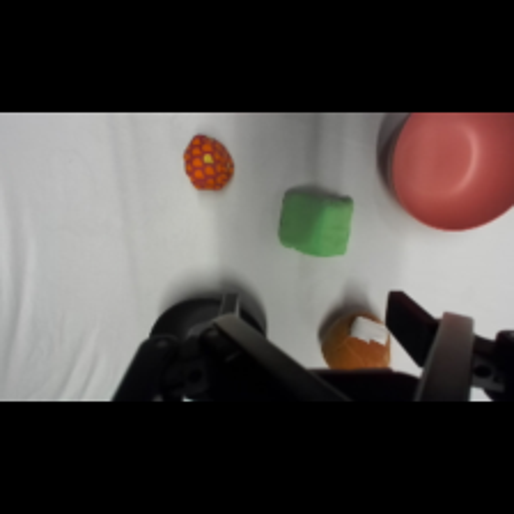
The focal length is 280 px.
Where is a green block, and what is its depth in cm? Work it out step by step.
Location: (310, 223)
Opposite edges: (281, 220), (349, 228)
Apparent size = sqrt((349 - 281)^2 + (228 - 220)^2) = 68 px
Actual size: about 9.8 cm
Depth = focal length * actual size / apparent size = 280 * 9.8 / 68 = 40.4 cm
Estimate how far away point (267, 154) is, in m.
0.39
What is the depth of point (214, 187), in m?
0.36
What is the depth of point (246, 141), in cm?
38.5
